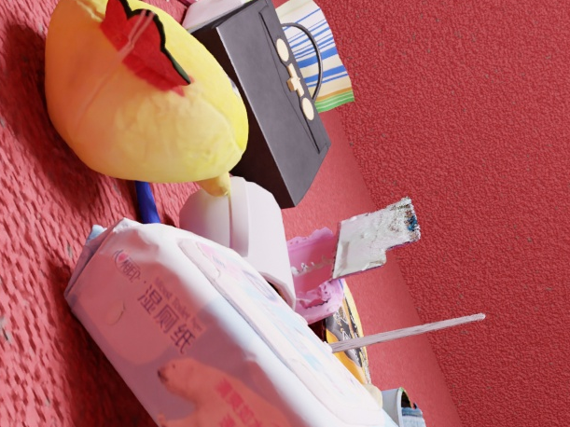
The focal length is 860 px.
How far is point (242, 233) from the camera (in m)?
0.54
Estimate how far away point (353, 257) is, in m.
0.77
